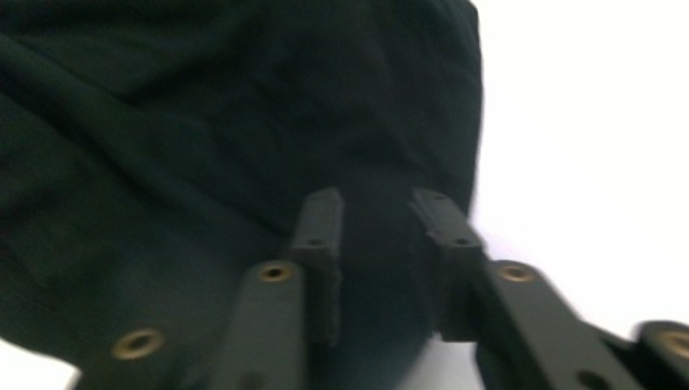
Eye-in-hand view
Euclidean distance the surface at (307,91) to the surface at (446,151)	7.5 centimetres
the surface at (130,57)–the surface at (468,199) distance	18.4 centimetres
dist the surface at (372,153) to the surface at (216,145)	7.5 centimetres
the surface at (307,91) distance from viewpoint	17.5 centimetres
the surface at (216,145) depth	16.8 centimetres
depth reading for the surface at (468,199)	17.3 centimetres
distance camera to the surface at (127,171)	16.0 centimetres
